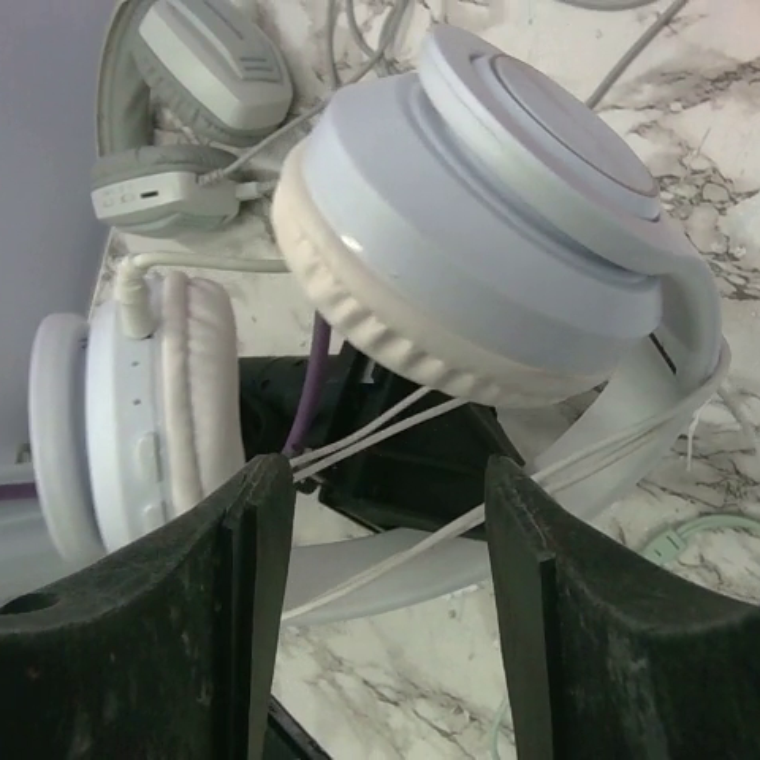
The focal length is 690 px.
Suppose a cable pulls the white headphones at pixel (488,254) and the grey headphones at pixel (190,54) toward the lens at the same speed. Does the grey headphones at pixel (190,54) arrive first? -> no
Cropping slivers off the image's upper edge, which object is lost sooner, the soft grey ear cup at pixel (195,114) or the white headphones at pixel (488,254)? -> the soft grey ear cup
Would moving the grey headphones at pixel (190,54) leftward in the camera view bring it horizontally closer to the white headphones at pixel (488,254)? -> no
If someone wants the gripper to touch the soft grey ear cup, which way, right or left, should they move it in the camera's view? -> left
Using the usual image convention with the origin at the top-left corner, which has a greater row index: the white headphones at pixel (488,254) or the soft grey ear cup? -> the white headphones
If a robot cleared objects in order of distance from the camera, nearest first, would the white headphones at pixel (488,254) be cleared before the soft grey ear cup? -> yes
